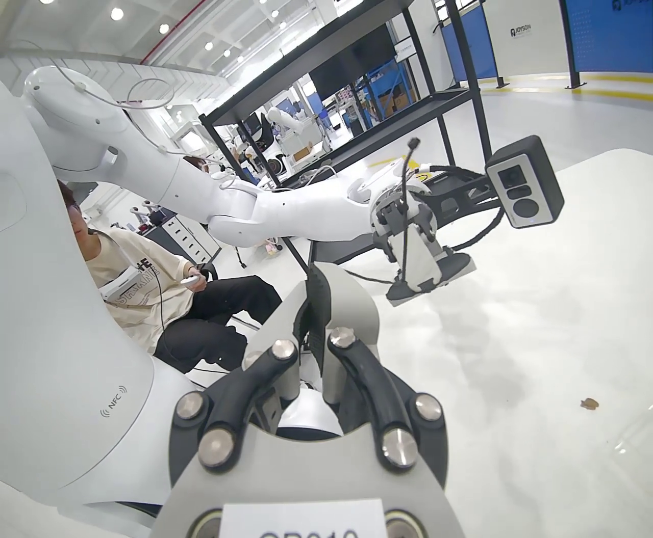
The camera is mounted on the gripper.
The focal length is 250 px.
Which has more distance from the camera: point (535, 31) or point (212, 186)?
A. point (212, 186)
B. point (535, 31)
B.
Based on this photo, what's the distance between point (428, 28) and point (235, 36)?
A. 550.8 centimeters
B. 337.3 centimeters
B.
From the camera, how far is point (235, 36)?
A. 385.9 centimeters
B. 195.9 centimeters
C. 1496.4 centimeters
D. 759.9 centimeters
A.
